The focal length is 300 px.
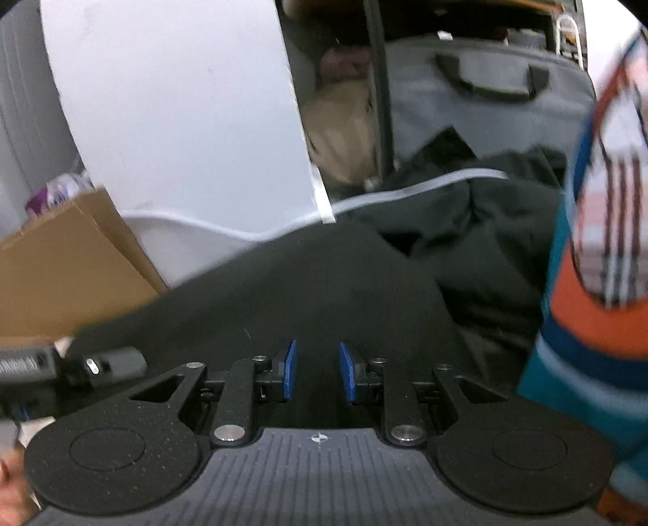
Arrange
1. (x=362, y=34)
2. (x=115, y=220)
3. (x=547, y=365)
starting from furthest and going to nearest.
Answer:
1. (x=362, y=34)
2. (x=115, y=220)
3. (x=547, y=365)

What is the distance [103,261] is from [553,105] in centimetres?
62.2

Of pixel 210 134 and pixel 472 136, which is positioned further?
pixel 472 136

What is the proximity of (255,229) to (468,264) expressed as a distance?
8.25 inches

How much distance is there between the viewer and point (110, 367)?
0.156 m

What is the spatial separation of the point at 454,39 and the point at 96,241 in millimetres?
535

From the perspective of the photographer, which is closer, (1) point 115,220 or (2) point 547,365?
(2) point 547,365

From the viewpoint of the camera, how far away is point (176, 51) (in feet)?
0.614

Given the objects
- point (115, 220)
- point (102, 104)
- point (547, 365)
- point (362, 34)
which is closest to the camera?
point (547, 365)

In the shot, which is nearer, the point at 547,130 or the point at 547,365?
the point at 547,365

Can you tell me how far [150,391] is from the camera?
0.067 m

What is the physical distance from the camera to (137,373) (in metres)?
0.170

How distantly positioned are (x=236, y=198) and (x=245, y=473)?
276mm

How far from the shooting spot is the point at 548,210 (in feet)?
0.783

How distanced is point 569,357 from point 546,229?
172 mm

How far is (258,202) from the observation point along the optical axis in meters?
0.290

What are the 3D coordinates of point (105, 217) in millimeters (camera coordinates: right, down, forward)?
(-219, -58, 246)

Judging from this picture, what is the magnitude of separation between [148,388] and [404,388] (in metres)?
0.067

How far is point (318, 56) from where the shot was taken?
58.7 centimetres

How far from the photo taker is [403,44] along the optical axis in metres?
0.343

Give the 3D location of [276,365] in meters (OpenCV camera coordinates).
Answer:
(-0.015, 0.029, 0.094)

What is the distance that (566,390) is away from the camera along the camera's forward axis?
7.7cm

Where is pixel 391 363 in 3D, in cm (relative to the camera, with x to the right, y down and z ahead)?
(2.0, 2.7, 8.7)
